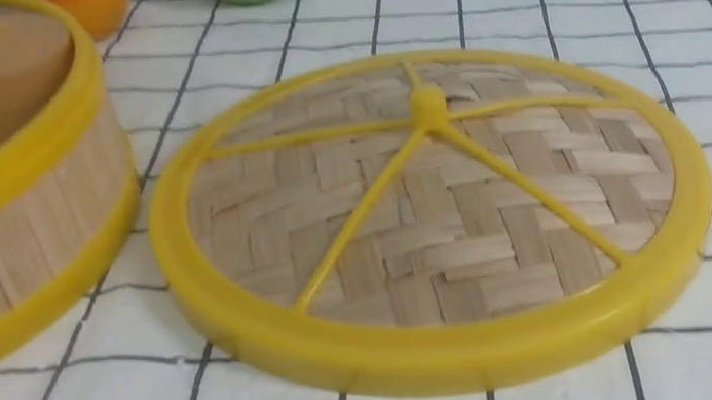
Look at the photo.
How far away does the point at x=159, y=42 sit from the point where this was shot in centimeters? Number only.
56.4
Please report the distance between the lens and the point at x=678, y=347. (in centimeters) Number only.
30.8
Is the gap between the camera and the point at x=511, y=216 smaller than 80cm? Write 1 for yes and 0 for no.
1
I need to know which of the point at x=671, y=73 and the point at x=220, y=221 is farther from the camera.
point at x=671, y=73
